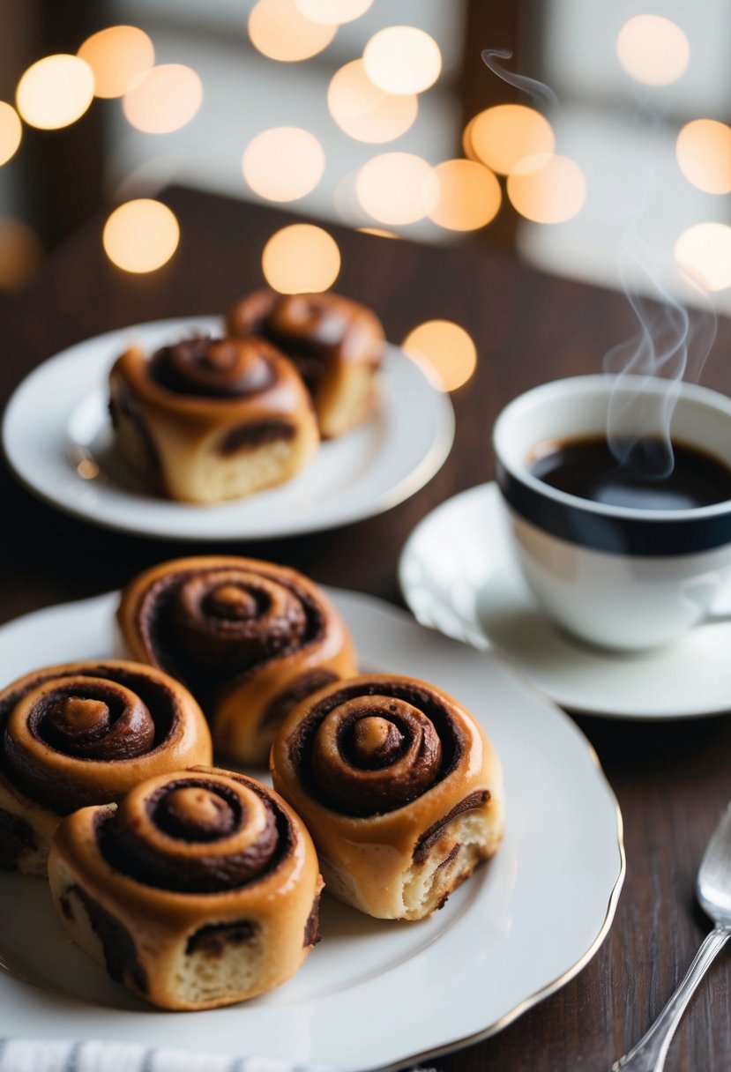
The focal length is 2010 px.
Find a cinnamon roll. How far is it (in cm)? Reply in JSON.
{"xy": [190, 889], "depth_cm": 55.0}
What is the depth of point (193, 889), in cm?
55.0
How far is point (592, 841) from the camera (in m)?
0.596
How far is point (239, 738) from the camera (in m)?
0.634
